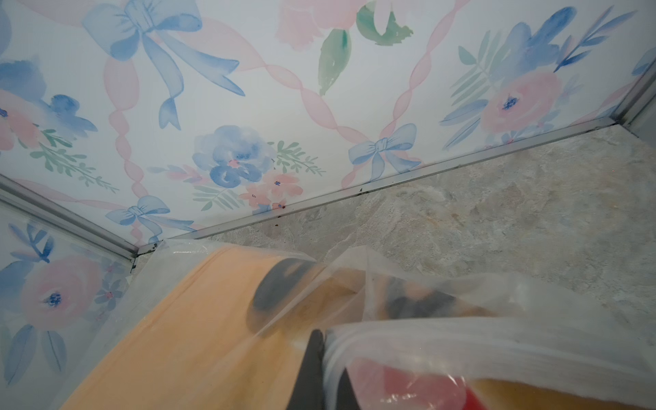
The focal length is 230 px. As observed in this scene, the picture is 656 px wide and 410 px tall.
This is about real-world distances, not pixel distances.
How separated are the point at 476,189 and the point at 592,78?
0.281 meters

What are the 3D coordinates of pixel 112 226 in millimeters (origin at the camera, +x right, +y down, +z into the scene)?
(-509, 40, 554)

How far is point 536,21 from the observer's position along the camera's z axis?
345mm

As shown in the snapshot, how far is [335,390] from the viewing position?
0.210ft

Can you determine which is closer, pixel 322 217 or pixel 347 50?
pixel 347 50

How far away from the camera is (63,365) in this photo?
445 mm

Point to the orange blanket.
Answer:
[185,337]

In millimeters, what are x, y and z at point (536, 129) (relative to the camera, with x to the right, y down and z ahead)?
(468, -163, 503)

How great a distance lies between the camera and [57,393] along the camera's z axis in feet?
1.401

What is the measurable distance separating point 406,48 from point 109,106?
46.1 cm

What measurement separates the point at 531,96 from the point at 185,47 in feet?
1.981

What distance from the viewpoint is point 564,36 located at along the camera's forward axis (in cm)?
36.8

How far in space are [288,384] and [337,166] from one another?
1.263ft

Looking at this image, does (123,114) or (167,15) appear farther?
(123,114)

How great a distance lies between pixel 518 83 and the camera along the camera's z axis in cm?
41.9

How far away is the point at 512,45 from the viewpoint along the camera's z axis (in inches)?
14.45

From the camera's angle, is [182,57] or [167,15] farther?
[182,57]

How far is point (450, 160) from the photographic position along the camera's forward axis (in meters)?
0.513
